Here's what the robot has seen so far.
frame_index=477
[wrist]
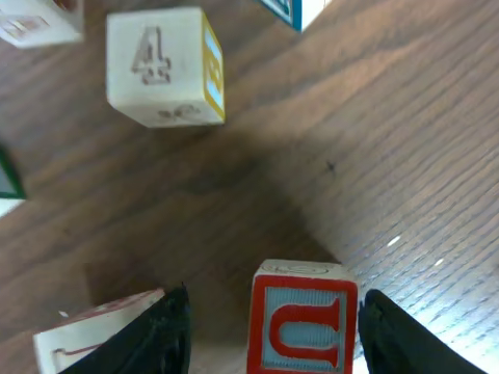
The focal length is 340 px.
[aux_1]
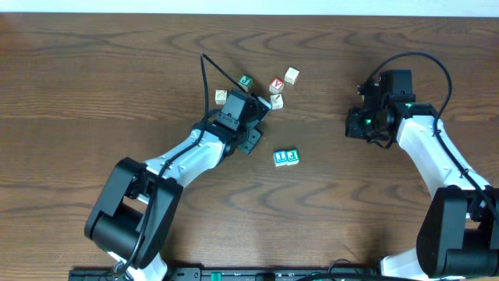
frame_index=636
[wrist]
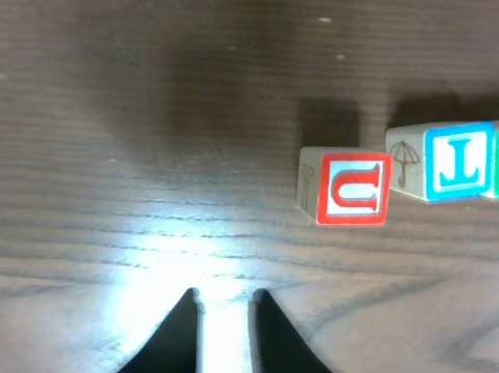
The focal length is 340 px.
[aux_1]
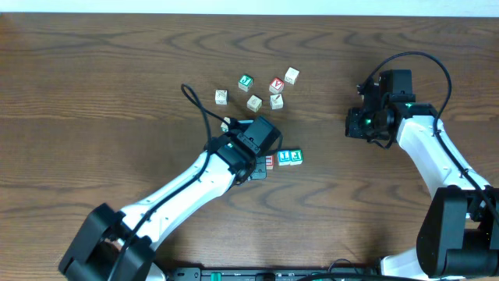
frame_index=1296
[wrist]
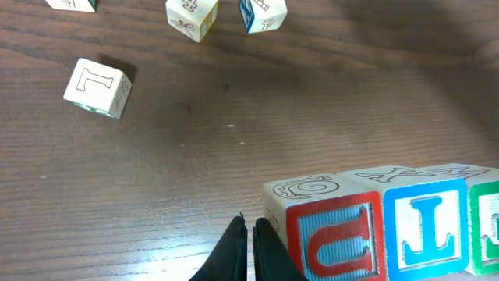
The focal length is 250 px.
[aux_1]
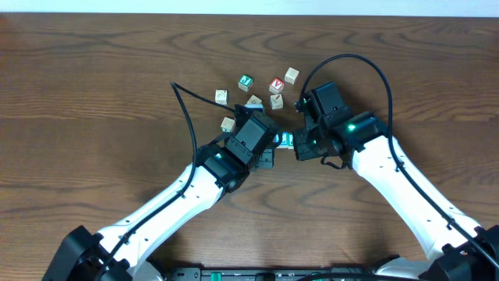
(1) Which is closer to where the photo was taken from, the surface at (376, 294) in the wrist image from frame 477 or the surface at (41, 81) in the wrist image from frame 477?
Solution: the surface at (376, 294) in the wrist image from frame 477
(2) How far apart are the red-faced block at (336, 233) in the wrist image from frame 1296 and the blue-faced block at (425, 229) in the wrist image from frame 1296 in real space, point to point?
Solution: 3.5 cm
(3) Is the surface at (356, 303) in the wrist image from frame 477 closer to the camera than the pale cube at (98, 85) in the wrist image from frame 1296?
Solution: yes
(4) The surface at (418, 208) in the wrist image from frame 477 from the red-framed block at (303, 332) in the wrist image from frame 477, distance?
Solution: 6.5 cm
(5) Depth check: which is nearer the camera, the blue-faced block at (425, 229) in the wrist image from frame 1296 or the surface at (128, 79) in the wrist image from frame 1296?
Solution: the blue-faced block at (425, 229) in the wrist image from frame 1296
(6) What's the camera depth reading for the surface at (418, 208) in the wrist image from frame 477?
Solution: 11.8 cm
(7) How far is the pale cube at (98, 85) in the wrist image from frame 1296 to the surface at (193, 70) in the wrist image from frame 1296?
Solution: 7.5 cm
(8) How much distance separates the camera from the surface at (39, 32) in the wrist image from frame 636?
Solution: 13.7 cm
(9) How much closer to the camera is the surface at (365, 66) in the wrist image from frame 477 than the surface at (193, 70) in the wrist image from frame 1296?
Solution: 9.0 cm
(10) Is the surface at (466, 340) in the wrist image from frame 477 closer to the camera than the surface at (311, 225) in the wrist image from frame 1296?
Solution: no
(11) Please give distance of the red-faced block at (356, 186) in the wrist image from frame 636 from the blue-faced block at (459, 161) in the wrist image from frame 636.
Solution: 4.4 cm
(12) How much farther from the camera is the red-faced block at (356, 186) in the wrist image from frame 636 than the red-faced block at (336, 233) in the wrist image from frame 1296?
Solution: 5.3 cm
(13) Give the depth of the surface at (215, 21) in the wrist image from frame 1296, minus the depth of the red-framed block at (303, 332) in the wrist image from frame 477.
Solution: 14.0 cm
